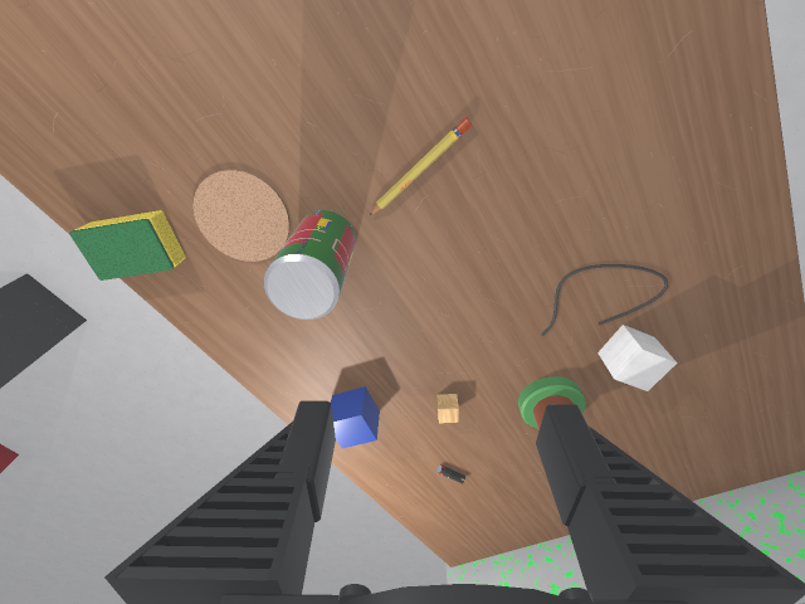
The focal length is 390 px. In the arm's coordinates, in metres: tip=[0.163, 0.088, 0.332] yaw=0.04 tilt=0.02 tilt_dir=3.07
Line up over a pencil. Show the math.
Pencil: pixel (423, 164)
Where the gripper would land: (420, 167)
Gap right in the picture ≈ 0.002 m
Gap up in the picture ≈ 0.004 m
Picture right, in the arm's axes = (cos(yaw), sin(yaw)) = (cos(0.04), sin(0.04)) = (0.999, 0.040)
Picture up, in the arm's axes = (-sin(yaw), cos(yaw)) = (-0.040, 0.999)
Move = gap right · picture right + gap up · picture up = 0.002 · (0.999, 0.040) + 0.004 · (-0.040, 0.999) = (0.002, 0.004) m
Target = tip + move = (0.163, 0.088) + (0.002, 0.004) = (0.165, 0.092) m
Length of the move = √(0.002² + 0.004²) = 0.004 m
Already lined up (within 0.02 m)? 0.004 < 0.02, so yes
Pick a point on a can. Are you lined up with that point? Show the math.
Can: pixel (311, 266)
Where the gripper would land: (420, 167)
Gap right in the picture ≈ -0.091 m
Gap up in the picture ≈ -0.055 m
Picture right, in the arm's axes = (cos(yaw), sin(yaw)) = (cos(0.04), sin(0.04)) = (0.999, 0.040)
Picture up, in the arm's axes = (-sin(yaw), cos(yaw)) = (-0.040, 0.999)
Move = gap right · picture right + gap up · picture up = -0.091 · (0.999, 0.040) + (-0.055) · (-0.040, 0.999) = (-0.089, -0.059) m
Target = tip + move = (0.163, 0.088) + (-0.089, -0.059) = (0.074, 0.029) m
Length of the move = √((-0.089)² + (-0.059)²) = 0.107 m
Lined up (within 0.02 m)? 0.107 ≥ 0.02, so no
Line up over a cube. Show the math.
Cube: pixel (355, 417)
Where the gripper would land: (420, 167)
Gap right in the picture ≈ -0.079 m
Gap up in the picture ≈ -0.313 m
Picture right, in the arm's axes = (cos(yaw), sin(yaw)) = (cos(0.04), sin(0.04)) = (0.999, 0.040)
Picture up, in the arm's axes = (-sin(yaw), cos(yaw)) = (-0.040, 0.999)
Move = gap right · picture right + gap up · picture up = -0.079 · (0.999, 0.040) + (-0.313) · (-0.040, 0.999) = (-0.066, -0.316) m
Target = tip + move = (0.163, 0.088) + (-0.066, -0.316) = (0.097, -0.228) m
Length of the move = √((-0.066)² + (-0.316)²) = 0.323 m
Already lined up (within 0.02 m)? 0.323 ≥ 0.02, so no
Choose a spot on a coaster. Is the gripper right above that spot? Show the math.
Coaster: pixel (242, 215)
Where the gripper would land: (420, 167)
Gap right in the picture ≈ -0.194 m
Gap up in the picture ≈ -0.054 m
Picture right, in the arm's axes = (cos(yaw), sin(yaw)) = (cos(0.04), sin(0.04)) = (0.999, 0.040)
Picture up, in the arm's axes = (-sin(yaw), cos(yaw)) = (-0.040, 0.999)
Move = gap right · picture right + gap up · picture up = -0.194 · (0.999, 0.040) + (-0.054) · (-0.040, 0.999) = (-0.192, -0.062) m
Target = tip + move = (0.163, 0.088) + (-0.192, -0.062) = (-0.029, 0.026) m
Length of the move = √((-0.192)² + (-0.062)²) = 0.202 m
Lined up (within 0.02 m)? 0.202 ≥ 0.02, so no
